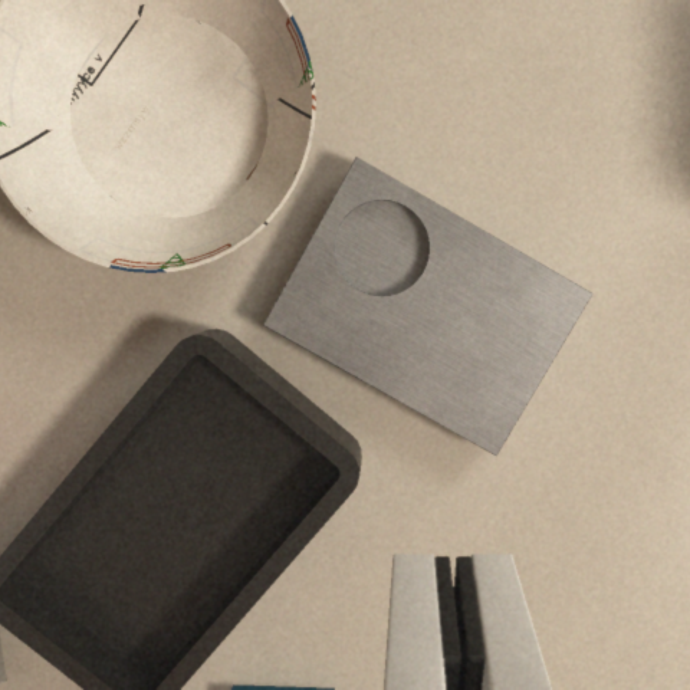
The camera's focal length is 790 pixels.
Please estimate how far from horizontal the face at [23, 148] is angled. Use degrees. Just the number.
56

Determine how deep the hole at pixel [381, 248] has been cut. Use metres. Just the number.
0.007

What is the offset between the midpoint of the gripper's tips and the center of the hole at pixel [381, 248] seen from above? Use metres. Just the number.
0.052

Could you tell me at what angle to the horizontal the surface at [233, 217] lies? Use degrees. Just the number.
55

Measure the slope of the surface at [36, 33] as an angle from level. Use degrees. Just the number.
56

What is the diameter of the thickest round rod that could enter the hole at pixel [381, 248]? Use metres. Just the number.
0.039

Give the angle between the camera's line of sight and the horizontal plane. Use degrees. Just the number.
83

